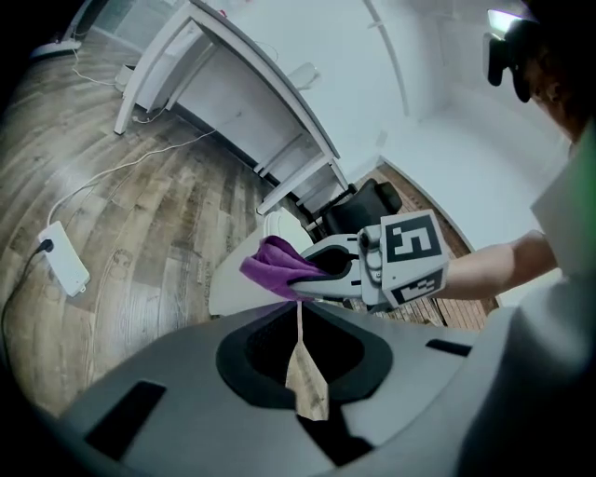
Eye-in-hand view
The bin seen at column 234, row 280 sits 392 mm from the camera.
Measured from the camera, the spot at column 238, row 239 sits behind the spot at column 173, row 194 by 230 mm.
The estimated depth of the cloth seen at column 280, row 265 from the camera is 181 mm.
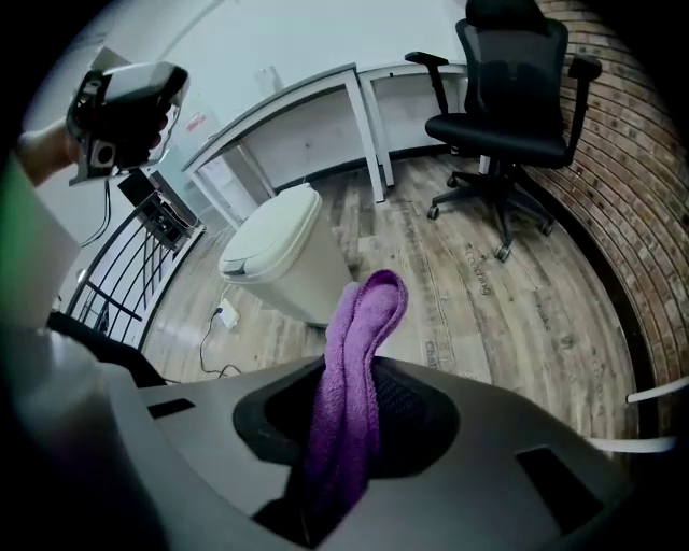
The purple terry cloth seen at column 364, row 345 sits 94 mm from the camera.
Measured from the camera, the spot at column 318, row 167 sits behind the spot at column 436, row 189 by 534 mm.
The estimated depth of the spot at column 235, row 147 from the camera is 1109 mm.
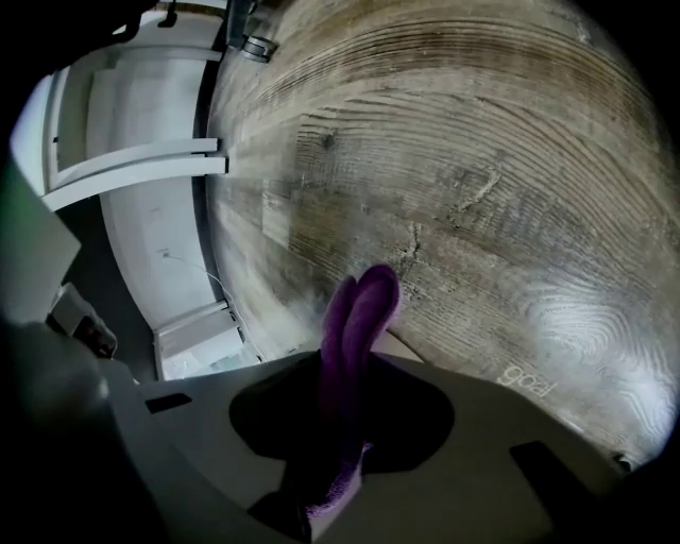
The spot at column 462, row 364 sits 115 mm from the camera.
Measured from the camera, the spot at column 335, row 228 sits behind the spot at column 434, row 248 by 60 mm.
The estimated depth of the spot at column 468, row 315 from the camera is 105 mm.
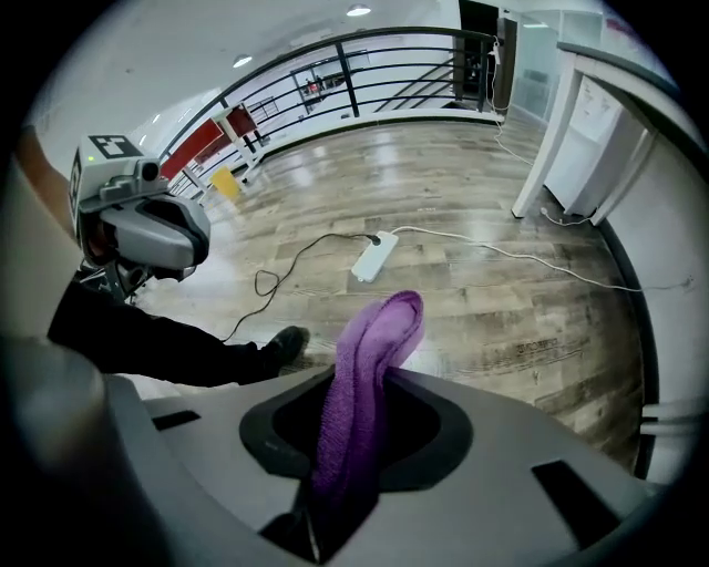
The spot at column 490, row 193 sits 675 mm from the camera.
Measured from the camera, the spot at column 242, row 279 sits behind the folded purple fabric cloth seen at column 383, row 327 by 685 mm.
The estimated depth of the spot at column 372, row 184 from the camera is 872 mm.
